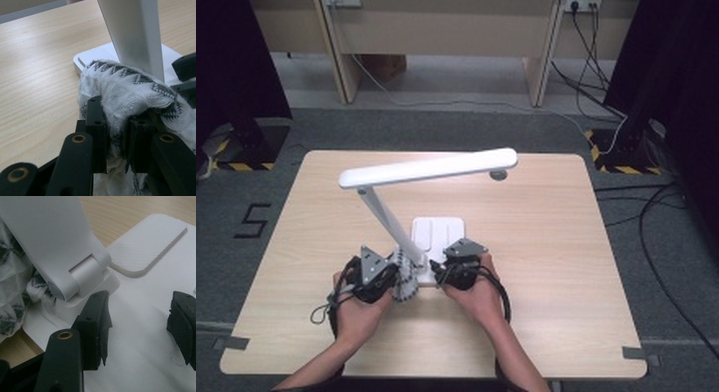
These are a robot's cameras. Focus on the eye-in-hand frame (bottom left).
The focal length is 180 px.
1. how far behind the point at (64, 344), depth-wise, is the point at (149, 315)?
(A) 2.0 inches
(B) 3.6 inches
A
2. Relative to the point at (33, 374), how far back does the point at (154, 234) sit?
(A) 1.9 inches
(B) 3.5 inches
B
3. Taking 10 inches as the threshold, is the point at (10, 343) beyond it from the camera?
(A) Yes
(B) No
B
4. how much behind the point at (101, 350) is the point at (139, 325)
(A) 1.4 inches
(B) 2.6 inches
A
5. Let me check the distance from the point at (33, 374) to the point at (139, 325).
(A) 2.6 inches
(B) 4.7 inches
A
